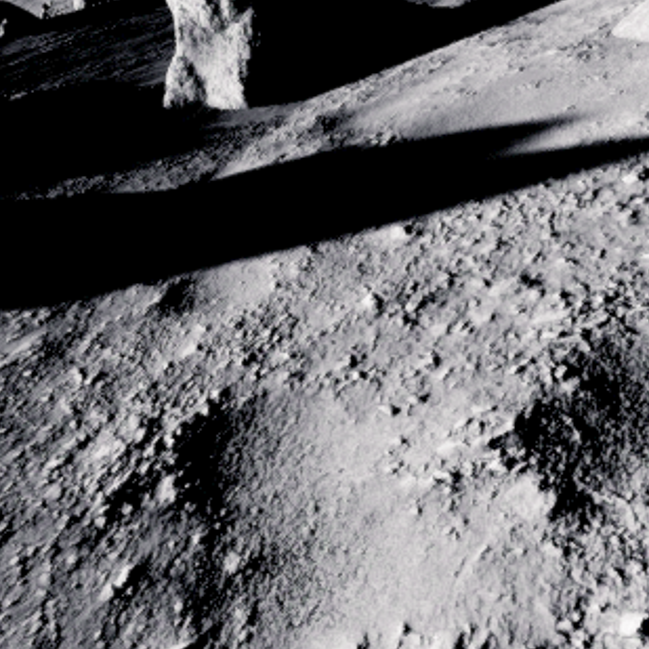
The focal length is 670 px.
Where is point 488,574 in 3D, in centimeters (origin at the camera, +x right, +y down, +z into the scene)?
(33, 52, 144)

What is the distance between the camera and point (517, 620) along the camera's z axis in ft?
4.37

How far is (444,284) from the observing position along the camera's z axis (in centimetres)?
257

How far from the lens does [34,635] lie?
5.02ft

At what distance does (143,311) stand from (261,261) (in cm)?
62

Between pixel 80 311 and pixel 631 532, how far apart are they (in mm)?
2815

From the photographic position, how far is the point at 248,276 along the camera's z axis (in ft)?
10.4

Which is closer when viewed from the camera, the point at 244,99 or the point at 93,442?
the point at 93,442

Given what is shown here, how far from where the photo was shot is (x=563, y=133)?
3501mm

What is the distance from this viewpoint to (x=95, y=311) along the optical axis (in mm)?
3388

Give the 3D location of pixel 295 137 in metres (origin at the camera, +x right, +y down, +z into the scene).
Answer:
(-0.28, -1.46, 5.57)

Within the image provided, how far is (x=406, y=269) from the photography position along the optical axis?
276 centimetres

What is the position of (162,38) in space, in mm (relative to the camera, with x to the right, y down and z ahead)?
(-3618, -6167, 14929)

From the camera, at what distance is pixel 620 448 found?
1.66 m

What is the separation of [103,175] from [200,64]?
2404mm

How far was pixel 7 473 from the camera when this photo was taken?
7.22ft

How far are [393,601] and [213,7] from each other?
24.2ft

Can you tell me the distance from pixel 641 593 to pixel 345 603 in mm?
550

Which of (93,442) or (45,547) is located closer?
(45,547)

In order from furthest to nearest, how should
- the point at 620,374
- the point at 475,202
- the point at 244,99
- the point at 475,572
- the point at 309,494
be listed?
the point at 244,99, the point at 475,202, the point at 620,374, the point at 309,494, the point at 475,572

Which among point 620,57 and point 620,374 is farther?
point 620,57

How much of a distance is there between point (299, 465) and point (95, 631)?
71 cm

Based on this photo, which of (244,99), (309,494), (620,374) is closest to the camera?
(309,494)
